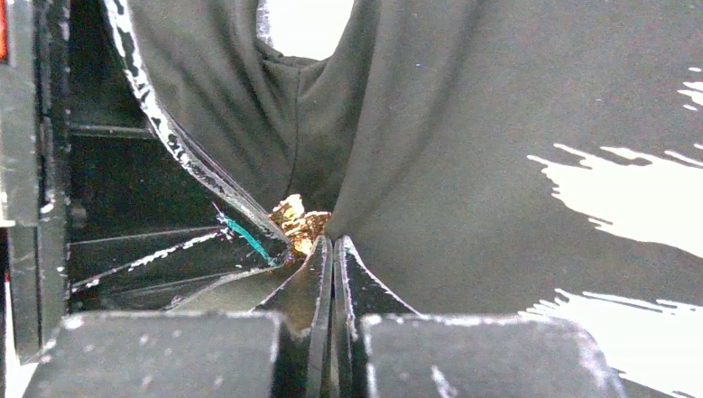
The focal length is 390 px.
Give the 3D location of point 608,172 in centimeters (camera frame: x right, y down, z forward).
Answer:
(9.9, -1.0, 15.3)

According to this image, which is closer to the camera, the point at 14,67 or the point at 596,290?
the point at 14,67

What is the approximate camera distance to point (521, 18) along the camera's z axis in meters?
0.166

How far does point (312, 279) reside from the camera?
99mm

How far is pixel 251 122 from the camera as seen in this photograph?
0.573 ft

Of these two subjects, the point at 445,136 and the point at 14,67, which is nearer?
the point at 14,67

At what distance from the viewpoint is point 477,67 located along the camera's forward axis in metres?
0.166

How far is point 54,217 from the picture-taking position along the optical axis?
72mm

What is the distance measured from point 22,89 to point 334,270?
0.254 ft

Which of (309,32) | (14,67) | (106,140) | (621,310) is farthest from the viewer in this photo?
(309,32)

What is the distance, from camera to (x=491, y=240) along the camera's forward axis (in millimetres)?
154

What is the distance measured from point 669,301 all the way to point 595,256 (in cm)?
3.0

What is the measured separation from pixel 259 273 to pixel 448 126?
0.096 m

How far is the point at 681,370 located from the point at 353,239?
0.425ft

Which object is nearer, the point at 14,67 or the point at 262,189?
the point at 14,67

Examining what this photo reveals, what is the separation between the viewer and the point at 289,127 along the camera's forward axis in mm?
173

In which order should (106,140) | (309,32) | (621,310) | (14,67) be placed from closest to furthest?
(14,67) → (106,140) → (621,310) → (309,32)

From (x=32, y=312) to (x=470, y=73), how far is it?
0.165m

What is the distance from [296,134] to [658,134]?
144mm

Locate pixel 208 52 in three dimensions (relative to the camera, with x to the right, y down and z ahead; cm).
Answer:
(-6.5, -6.6, 17.5)

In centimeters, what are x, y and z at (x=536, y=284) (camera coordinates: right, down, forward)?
(7.1, 3.3, 15.2)

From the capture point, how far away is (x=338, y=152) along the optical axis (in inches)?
6.70

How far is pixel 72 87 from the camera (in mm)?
71
